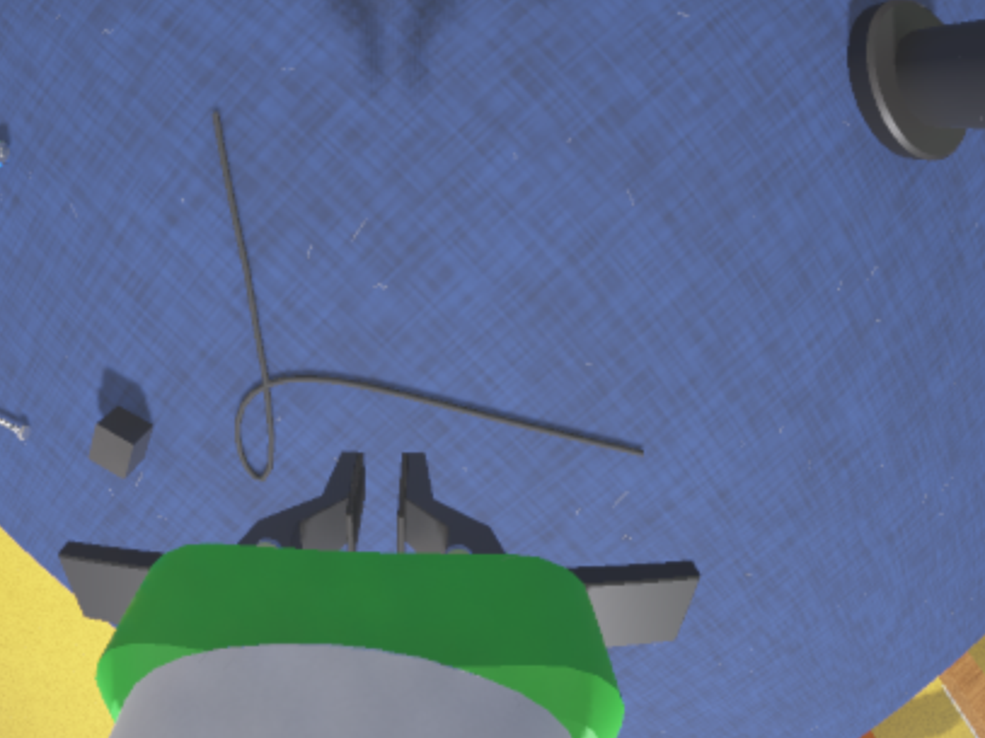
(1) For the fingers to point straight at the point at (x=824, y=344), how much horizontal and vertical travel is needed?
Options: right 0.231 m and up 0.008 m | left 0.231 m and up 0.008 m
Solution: right 0.231 m and up 0.008 m
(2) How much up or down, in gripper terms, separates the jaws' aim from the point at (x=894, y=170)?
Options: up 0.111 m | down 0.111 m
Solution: up 0.111 m
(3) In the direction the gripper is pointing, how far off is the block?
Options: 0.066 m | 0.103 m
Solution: 0.103 m
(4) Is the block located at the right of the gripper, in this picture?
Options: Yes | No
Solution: No
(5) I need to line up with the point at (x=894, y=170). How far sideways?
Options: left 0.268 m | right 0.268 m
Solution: right 0.268 m
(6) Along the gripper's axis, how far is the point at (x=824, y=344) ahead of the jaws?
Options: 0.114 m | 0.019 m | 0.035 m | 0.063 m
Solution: 0.114 m
